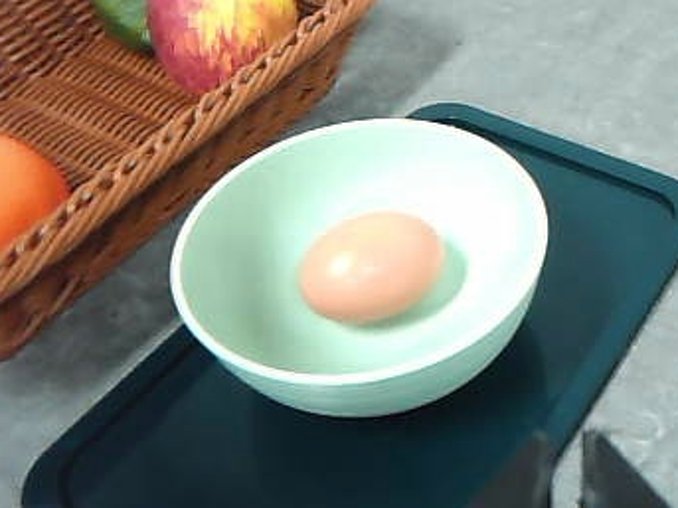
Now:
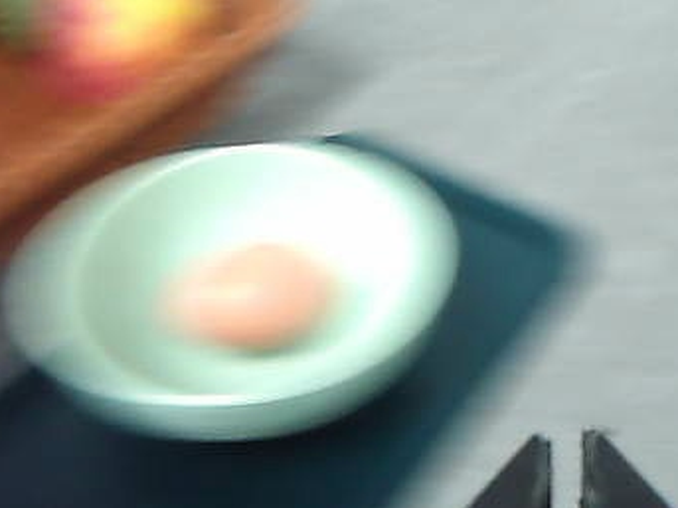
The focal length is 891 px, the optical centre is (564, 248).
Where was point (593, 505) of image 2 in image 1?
on the gripper
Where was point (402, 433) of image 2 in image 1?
[517, 403]
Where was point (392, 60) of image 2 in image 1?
[483, 24]
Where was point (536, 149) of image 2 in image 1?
[635, 105]
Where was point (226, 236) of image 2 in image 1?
[332, 214]
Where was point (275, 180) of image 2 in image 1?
[376, 155]
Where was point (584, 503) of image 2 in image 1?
on the gripper
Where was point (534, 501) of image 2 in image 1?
on the gripper
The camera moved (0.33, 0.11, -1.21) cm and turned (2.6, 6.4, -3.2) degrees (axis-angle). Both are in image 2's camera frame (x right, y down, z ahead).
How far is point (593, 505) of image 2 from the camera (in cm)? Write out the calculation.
Same point in image 1: it moves with the camera, so can't triangulate
Depth by eye ~ 10.2 cm
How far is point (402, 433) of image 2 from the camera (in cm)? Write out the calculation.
Same point in image 1: (517, 403)
Lens distortion: small
With the camera's turn undone = (517, 403) rotated by (-2.6, -6.4, 3.2) degrees = (405, 442)
Shift in y = 442 - 433 = 9 px, too small to triangulate
Depth by eye ~ 35.1 cm
